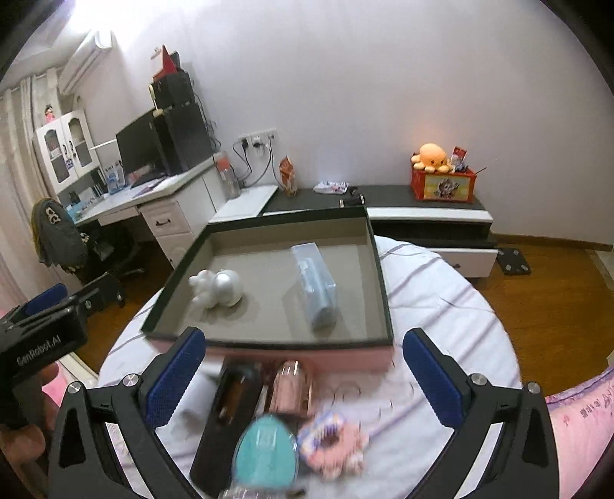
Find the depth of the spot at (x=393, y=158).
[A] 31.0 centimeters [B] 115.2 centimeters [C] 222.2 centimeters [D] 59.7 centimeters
B
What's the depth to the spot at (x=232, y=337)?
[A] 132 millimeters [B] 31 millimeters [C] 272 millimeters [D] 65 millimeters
C
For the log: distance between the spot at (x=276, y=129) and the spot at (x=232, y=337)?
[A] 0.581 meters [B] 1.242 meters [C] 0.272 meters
B
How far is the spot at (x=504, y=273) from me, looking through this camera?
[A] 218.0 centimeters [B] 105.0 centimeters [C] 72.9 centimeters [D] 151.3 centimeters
B
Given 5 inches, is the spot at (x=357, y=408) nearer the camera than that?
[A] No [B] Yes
A
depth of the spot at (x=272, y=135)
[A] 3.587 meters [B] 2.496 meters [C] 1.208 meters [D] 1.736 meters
C
